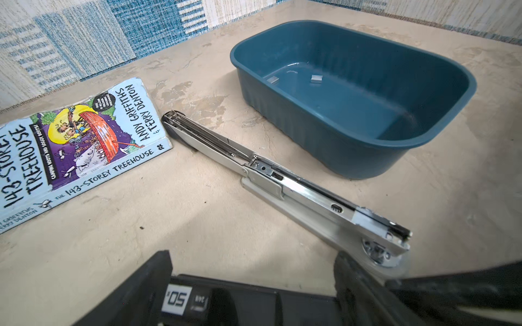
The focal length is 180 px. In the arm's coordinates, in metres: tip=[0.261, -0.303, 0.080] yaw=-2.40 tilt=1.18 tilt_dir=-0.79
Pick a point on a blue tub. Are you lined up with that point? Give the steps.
Blue tub: pixel (392, 92)
Going straight down, the gripper lands at: (257, 285)
Gap right in the image: about 0.186 m
Gap up in the image: about 0.189 m
Image right, in the arm's axes = (cos(yaw), sin(yaw)) = (cos(-2.40), sin(-2.40)) = (-0.737, -0.675)
Image up, in the arm's axes = (-sin(yaw), cos(yaw)) = (0.675, -0.737)
Move = gap right * image right + gap up * image up = 0.186 * (-0.737, -0.675) + 0.189 * (0.675, -0.737) = (-0.010, -0.265) m
Target = tip + move = (0.261, -0.303) + (-0.010, -0.265) = (0.251, -0.568) m
Length of the move = sqrt((-0.010)^2 + (-0.265)^2) = 0.265 m
Lined up (within 0.02 m)? 0.265 >= 0.02, so no
